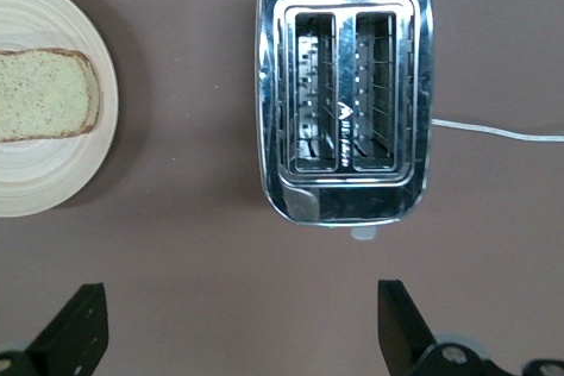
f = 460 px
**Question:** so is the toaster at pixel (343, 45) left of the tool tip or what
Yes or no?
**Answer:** no

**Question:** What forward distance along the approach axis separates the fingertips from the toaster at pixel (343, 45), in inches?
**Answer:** 10.0 in

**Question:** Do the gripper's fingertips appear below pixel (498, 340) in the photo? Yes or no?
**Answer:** no

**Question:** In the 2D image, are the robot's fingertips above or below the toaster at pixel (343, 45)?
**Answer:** below

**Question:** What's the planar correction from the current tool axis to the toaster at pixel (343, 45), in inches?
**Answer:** right: 3.0 in, up: 3.9 in

